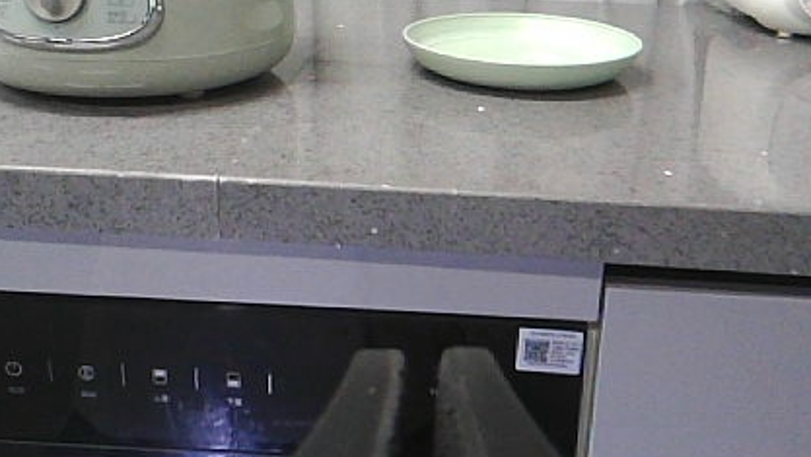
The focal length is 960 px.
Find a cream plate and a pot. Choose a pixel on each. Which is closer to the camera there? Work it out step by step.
Cream plate: pixel (489, 35), depth ≈ 85.5 cm
Pot: pixel (82, 0), depth ≈ 59.9 cm
Compare the depths: 59.9 < 85.5
Answer: pot
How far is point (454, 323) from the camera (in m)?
0.576
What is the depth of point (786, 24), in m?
0.932
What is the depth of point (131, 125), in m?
0.630
